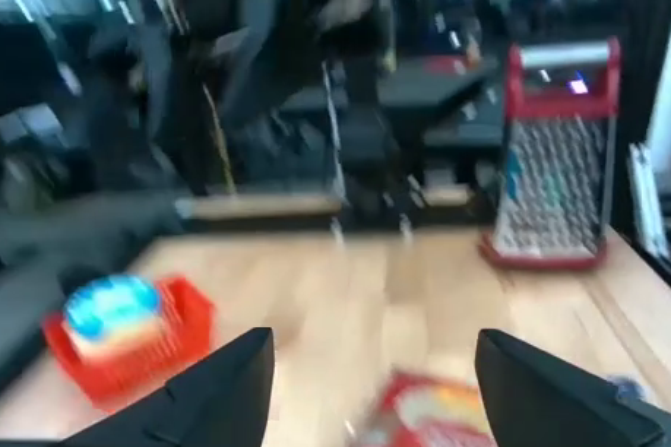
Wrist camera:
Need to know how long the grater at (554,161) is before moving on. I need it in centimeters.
25.7 cm
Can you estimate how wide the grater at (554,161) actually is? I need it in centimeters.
12.7 cm
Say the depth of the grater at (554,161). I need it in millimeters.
549 mm
